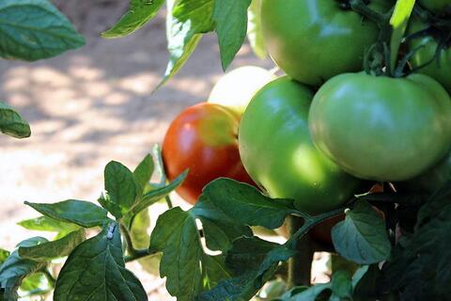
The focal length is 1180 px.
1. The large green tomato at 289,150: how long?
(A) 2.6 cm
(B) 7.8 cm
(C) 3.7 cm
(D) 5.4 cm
(B) 7.8 cm
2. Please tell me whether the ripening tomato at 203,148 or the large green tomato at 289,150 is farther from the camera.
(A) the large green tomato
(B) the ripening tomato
(B) the ripening tomato
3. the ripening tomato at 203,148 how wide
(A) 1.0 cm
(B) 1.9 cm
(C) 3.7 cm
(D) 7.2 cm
(D) 7.2 cm
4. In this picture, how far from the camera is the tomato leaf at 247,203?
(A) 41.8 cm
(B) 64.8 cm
(B) 64.8 cm
